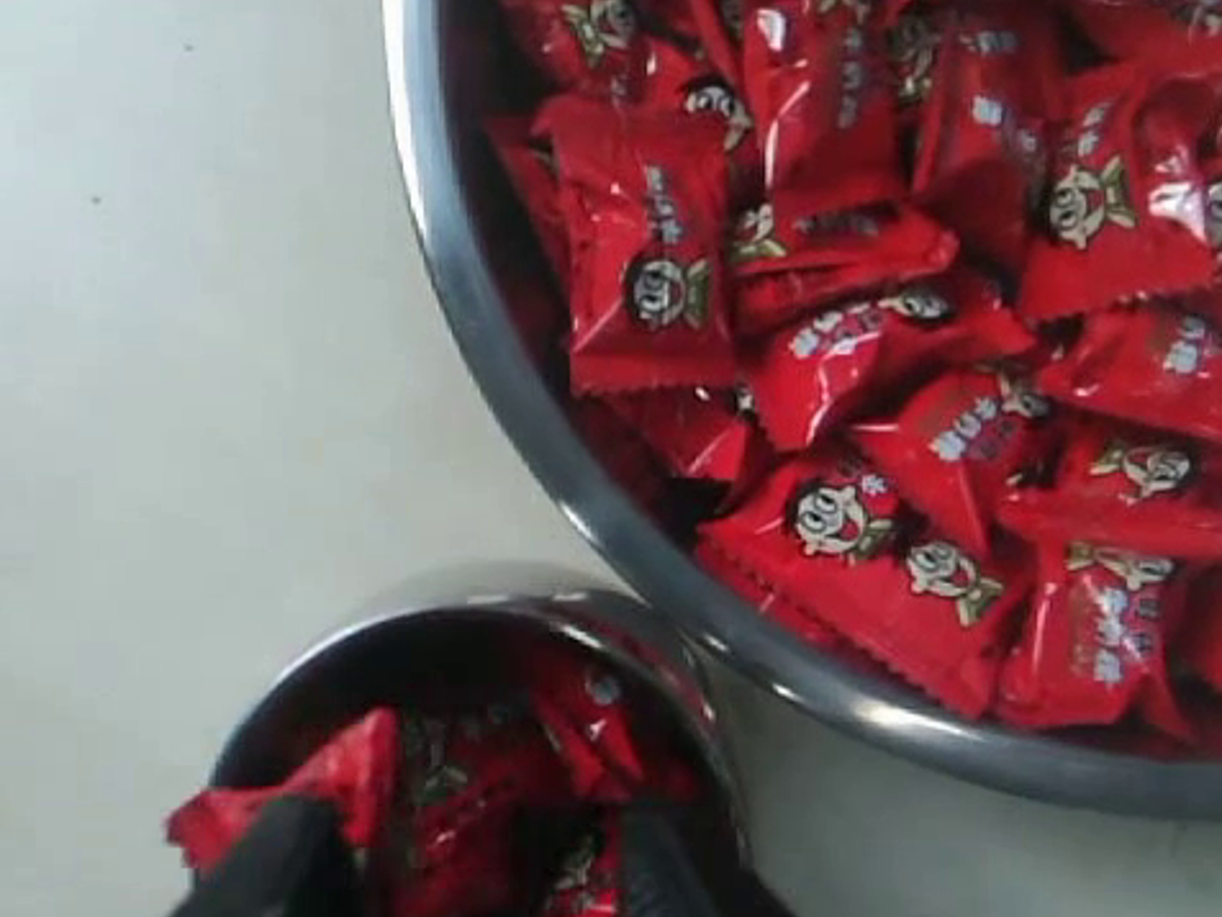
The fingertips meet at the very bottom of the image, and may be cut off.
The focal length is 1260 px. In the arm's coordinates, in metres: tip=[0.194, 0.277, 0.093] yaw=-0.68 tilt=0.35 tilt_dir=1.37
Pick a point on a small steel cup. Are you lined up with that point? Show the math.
Small steel cup: at (424, 610)
Spot straight below the gripper: (543, 750)
Gap right in the picture ≈ -0.011 m
Gap up in the picture ≈ 0.023 m
Picture right, in the arm's axes = (cos(yaw), sin(yaw)) = (cos(-0.68), sin(-0.68)) = (0.778, -0.629)
Picture up, in the arm's axes = (-sin(yaw), cos(yaw)) = (0.629, 0.778)
Move = gap right * picture right + gap up * picture up = -0.011 * (0.778, -0.629) + 0.023 * (0.629, 0.778) = (0.006, 0.025) m
Goal = tip + move = (0.194, 0.277) + (0.006, 0.025) = (0.200, 0.302) m
Distance to move = sqrt(0.006^2 + 0.025^2) = 0.026 m
Lined up (within 0.02 m)? 0.026 >= 0.02, so no
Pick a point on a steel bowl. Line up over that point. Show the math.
Steel bowl: at (514, 422)
Spot straight below the gripper: (543, 750)
Gap right in the picture ≈ -0.006 m
Gap up in the picture ≈ 0.047 m
Picture right, in the arm's axes = (cos(yaw), sin(yaw)) = (cos(-0.68), sin(-0.68)) = (0.778, -0.629)
Picture up, in the arm's axes = (-sin(yaw), cos(yaw)) = (0.629, 0.778)
Move = gap right * picture right + gap up * picture up = -0.006 * (0.778, -0.629) + 0.047 * (0.629, 0.778) = (0.025, 0.040) m
Goal = tip + move = (0.194, 0.277) + (0.025, 0.040) = (0.219, 0.317) m
Distance to move = sqrt(0.025^2 + 0.040^2) = 0.047 m
Lined up to begin with (within 0.02 m)? 0.047 >= 0.02, so no
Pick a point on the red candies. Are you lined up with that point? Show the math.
Red candies: at (899, 294)
Spot straight below the gripper: (543, 750)
Gap right in the picture ≈ 0.051 m
Gap up in the picture ≈ 0.069 m
Picture right, in the arm's axes = (cos(yaw), sin(yaw)) = (cos(-0.68), sin(-0.68)) = (0.778, -0.629)
Picture up, in the arm's axes = (-sin(yaw), cos(yaw)) = (0.629, 0.778)
Move = gap right * picture right + gap up * picture up = 0.051 * (0.778, -0.629) + 0.069 * (0.629, 0.778) = (0.083, 0.022) m
Goal = tip + move = (0.194, 0.277) + (0.083, 0.022) = (0.277, 0.299) m
Distance to move = sqrt(0.083^2 + 0.022^2) = 0.086 m
Lined up (within 0.02 m)? 0.086 >= 0.02, so no
